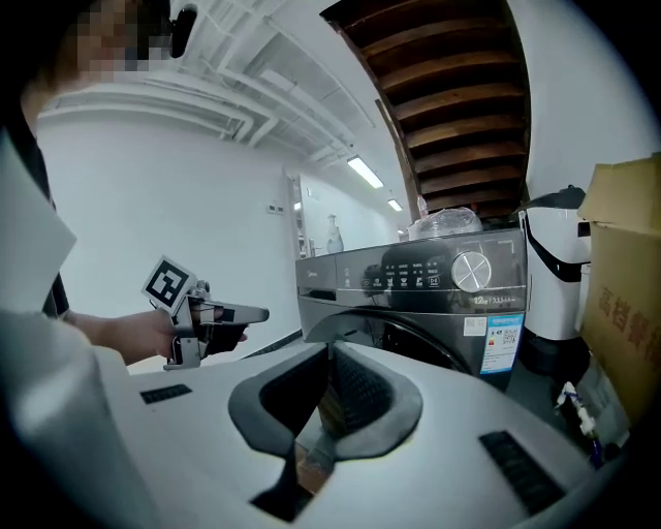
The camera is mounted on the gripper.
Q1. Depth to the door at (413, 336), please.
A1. 25.5 cm

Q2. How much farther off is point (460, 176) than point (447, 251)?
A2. 96.5 cm

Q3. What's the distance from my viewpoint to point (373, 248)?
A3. 31.6 cm

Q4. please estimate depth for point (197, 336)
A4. 17.4 cm

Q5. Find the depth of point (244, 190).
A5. 131.3 cm

